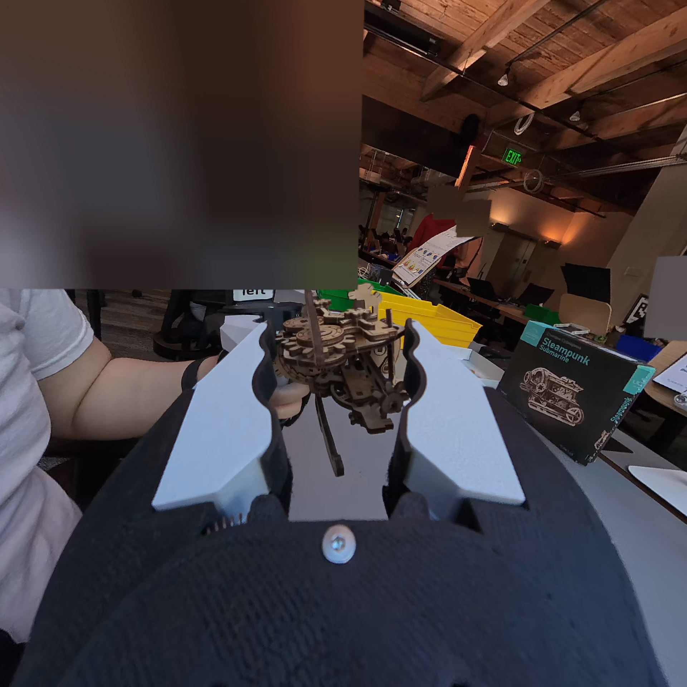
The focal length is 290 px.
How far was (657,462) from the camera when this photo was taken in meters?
0.52

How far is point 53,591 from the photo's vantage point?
48 millimetres

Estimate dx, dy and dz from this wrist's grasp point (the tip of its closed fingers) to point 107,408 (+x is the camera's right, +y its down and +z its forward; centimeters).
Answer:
(-27.2, 8.9, 18.0)

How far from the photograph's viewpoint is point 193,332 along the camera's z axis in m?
1.26

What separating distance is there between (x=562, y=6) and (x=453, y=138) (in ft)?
7.00

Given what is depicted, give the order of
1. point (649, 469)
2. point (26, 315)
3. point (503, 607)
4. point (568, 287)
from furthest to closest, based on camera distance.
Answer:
1. point (568, 287)
2. point (649, 469)
3. point (26, 315)
4. point (503, 607)

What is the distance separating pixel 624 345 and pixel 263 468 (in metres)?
2.46

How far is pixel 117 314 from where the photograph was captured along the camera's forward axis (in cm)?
216.7

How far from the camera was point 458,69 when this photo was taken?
3.31m

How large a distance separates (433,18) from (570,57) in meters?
1.65

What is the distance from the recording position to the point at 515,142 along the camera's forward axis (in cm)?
490.6

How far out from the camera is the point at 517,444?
0.07 meters

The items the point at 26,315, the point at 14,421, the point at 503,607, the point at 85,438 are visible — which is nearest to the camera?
the point at 503,607

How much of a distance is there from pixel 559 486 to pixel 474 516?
22 mm

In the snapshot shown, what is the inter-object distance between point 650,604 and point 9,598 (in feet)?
1.61

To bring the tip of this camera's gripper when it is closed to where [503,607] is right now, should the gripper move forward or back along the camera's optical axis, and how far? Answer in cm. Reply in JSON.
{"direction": "back", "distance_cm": 11.0}

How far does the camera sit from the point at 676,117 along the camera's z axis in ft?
11.18

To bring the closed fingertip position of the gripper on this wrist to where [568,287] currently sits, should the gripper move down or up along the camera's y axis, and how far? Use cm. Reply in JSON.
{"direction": "up", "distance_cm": 38.7}

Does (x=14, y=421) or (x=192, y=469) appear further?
(x=14, y=421)

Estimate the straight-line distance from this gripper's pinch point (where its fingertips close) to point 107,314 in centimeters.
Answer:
264.0

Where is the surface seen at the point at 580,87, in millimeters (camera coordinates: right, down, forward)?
(2703, -2919, 3281)

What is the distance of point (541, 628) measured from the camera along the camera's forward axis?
1.62 inches

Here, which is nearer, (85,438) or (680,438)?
(85,438)

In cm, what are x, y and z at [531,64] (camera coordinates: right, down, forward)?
(234.2, -346.3, 358.3)

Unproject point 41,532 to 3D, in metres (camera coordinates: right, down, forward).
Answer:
(-0.223, 0.140, 0.213)

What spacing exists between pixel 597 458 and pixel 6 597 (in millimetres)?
685

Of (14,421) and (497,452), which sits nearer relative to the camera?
(497,452)
